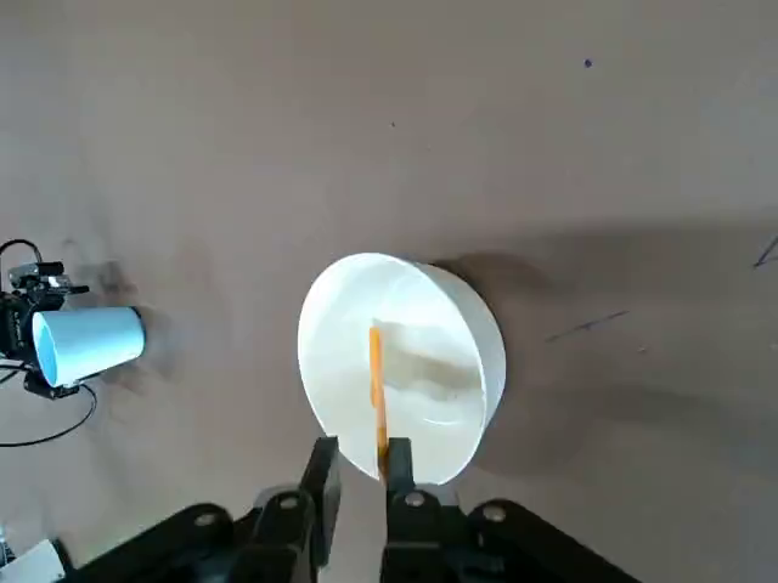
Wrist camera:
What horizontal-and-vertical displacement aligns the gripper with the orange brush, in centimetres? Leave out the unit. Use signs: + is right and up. (+0.1, +0.6)
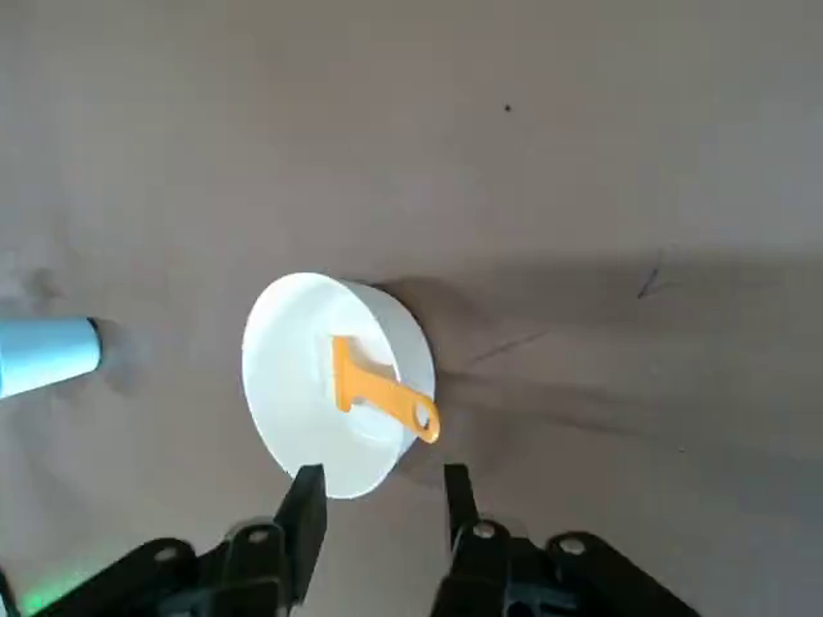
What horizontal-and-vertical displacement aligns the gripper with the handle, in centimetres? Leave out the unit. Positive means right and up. (+0.0, +0.7)
